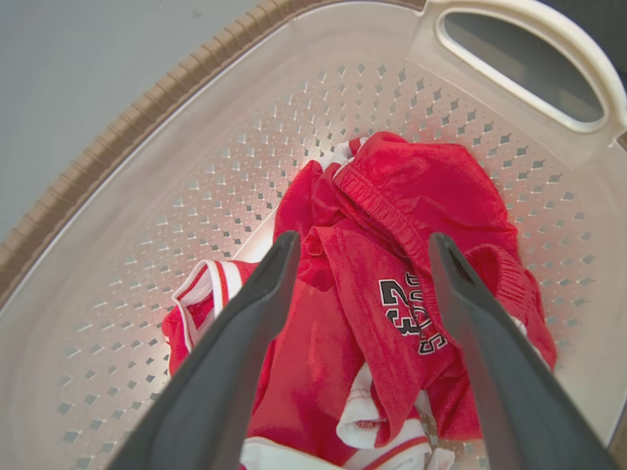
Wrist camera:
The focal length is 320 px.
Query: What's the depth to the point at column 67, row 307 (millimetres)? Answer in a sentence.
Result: The distance from the camera to the point at column 67, row 307 comes out to 157 millimetres.
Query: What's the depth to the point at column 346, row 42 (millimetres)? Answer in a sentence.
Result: The distance from the camera to the point at column 346, row 42 comes out to 166 millimetres.
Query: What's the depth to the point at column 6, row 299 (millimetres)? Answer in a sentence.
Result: The distance from the camera to the point at column 6, row 299 comes out to 133 millimetres.
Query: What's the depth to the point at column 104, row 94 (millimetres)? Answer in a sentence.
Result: The distance from the camera to the point at column 104, row 94 comes out to 306 millimetres.
